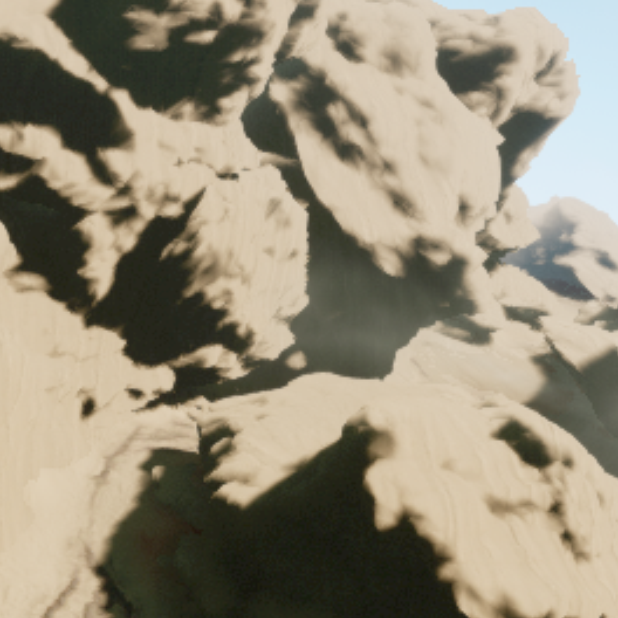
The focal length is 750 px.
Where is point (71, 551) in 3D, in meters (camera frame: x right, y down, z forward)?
(-11.10, 11.01, 39.55)

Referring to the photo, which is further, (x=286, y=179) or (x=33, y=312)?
(x=286, y=179)

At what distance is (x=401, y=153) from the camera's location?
74.1m

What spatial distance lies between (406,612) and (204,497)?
12824mm

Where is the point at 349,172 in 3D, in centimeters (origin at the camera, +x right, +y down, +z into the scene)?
(415, -1377, 7224)

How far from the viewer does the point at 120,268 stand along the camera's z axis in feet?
169

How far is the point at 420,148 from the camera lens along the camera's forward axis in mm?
75581

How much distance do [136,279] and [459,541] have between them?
95.9ft

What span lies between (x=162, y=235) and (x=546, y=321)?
143 feet

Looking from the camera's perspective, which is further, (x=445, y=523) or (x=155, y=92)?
(x=155, y=92)

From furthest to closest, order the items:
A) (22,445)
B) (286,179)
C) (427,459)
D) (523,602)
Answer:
(286,179), (22,445), (427,459), (523,602)

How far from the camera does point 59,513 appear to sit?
41505 mm

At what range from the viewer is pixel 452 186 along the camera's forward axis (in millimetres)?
74540

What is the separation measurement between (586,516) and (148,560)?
2090 cm

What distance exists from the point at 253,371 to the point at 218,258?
19.3 metres

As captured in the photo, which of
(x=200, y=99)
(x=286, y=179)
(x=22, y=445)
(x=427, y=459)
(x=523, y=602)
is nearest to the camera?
(x=523, y=602)

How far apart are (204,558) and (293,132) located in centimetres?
4621

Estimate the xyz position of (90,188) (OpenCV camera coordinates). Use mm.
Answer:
(-14288, -8319, 50179)

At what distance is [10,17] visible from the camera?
1989 inches

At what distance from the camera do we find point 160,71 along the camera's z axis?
5320 cm

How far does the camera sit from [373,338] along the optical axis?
236 ft

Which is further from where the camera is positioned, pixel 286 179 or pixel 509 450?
pixel 286 179

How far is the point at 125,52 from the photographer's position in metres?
51.4
